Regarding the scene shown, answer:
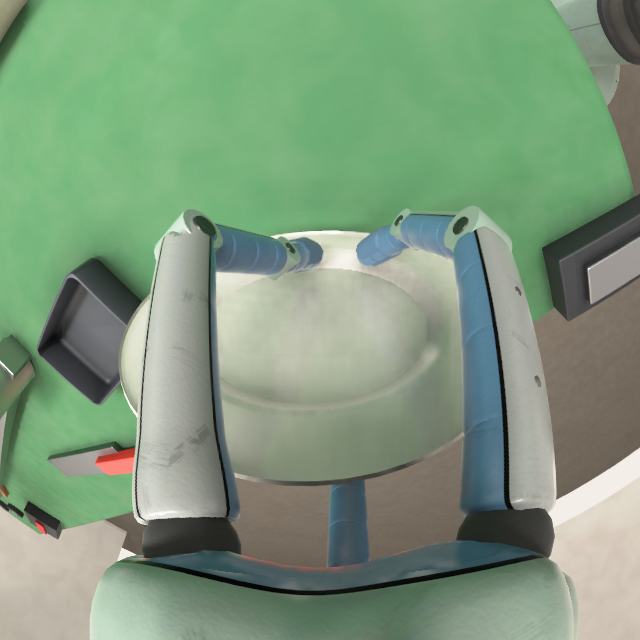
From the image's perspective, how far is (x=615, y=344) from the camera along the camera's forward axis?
1.192m

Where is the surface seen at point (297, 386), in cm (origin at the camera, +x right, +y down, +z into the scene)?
(-0.7, 2.2, 10.6)

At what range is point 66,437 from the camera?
382mm

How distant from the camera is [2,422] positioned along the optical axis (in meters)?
0.325

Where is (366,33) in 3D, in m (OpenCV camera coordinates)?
(0.027, -0.166, 0.138)

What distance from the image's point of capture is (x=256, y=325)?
0.135 m

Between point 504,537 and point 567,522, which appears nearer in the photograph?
point 504,537

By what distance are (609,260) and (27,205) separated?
0.469 m

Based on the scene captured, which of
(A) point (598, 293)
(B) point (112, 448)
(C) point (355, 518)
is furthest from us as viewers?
(B) point (112, 448)

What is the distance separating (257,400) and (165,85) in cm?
19.9

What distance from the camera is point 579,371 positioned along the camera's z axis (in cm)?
128.8

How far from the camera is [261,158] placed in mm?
184

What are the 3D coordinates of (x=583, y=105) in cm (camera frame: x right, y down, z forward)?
(18.5, -15.1, 14.2)

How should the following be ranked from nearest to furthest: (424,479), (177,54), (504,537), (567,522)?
1. (504,537)
2. (177,54)
3. (424,479)
4. (567,522)

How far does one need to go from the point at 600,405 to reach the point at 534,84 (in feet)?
7.041

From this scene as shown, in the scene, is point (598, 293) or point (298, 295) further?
point (598, 293)

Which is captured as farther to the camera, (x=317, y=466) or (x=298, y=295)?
(x=298, y=295)

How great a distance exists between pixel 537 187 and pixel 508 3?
13.2cm

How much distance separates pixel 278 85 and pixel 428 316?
6.14 inches

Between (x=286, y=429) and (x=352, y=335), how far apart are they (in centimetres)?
5.5

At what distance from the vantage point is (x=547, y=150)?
16.5 centimetres

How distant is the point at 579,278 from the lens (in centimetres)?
18.8

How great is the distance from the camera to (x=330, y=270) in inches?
6.85
